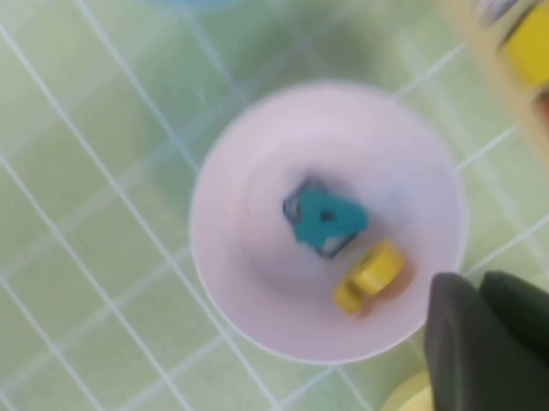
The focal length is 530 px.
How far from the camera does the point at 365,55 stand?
0.925 feet

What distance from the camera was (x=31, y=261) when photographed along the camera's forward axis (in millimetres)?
297

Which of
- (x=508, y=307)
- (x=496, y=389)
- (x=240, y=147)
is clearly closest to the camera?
(x=496, y=389)

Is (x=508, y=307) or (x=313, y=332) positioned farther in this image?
(x=313, y=332)

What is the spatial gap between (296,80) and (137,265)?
13.4 centimetres

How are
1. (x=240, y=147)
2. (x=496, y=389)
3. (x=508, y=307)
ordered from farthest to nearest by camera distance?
1. (x=240, y=147)
2. (x=508, y=307)
3. (x=496, y=389)

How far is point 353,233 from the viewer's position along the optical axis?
278 mm

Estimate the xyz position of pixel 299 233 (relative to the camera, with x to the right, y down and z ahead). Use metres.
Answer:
(0.013, 0.015, 0.279)

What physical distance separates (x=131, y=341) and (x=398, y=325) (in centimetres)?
14.7

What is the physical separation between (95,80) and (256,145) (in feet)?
0.33

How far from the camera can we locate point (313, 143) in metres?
0.28

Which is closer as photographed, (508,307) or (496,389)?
(496,389)

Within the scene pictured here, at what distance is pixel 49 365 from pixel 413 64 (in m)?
0.26

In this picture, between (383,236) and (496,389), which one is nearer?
(496,389)

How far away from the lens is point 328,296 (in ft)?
0.92

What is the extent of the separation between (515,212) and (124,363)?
0.23 meters

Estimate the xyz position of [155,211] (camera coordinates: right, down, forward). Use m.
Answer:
(-0.066, 0.003, 0.293)

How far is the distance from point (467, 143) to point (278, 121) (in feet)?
0.33

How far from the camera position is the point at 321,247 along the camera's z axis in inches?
11.05

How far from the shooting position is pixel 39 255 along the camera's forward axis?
29.7cm

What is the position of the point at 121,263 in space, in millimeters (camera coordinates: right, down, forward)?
(-86, 33, 296)

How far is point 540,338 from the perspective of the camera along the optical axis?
0.09 metres

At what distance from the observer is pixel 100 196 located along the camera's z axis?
29.4cm
